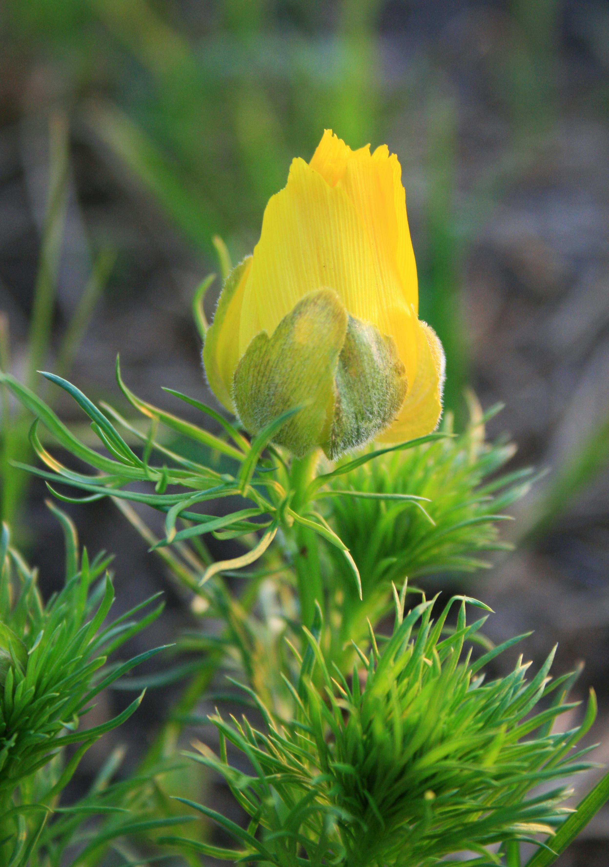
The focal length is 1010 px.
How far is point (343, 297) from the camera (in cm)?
11.3
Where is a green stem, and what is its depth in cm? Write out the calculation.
Position in the image: (305, 542)
Endpoints: (301, 459), (308, 625)
Apparent size = √((308 - 301)² + (625 - 459)²) = 166 px
Actual size ≈ 2.1 cm
Depth = focal length × actual size / apparent size = 1010 × 2.1 / 166 = 12.8 cm
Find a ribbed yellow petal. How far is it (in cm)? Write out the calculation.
Position in the image: (320, 261)
Endpoints: (267, 207), (416, 349)
Apparent size = √((416 - 267)² + (349 - 207)²) = 206 px
Actual size ≈ 2.3 cm
Depth = focal length × actual size / apparent size = 1010 × 2.3 / 206 = 11.3 cm
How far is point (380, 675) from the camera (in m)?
0.107
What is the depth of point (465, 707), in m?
0.109
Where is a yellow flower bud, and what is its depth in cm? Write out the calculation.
Position in the image: (330, 312)
Endpoints: (325, 450), (338, 140)
Apparent size = √((338 - 325)² + (450 - 140)²) = 310 px
Actual size ≈ 3.5 cm
Depth = focal length × actual size / apparent size = 1010 × 3.5 / 310 = 11.4 cm
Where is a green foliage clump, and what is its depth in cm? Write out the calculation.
Position in the image: (437, 510)
Endpoints: (346, 543), (528, 469)
Apparent size = √((528 - 346)² + (543 - 469)²) = 196 px
Actual size ≈ 2.6 cm
Depth = focal length × actual size / apparent size = 1010 × 2.6 / 196 = 13.4 cm
